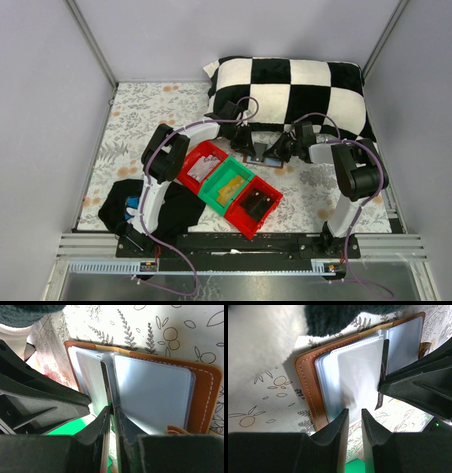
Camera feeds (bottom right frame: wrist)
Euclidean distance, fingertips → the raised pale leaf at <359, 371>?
39 millimetres.

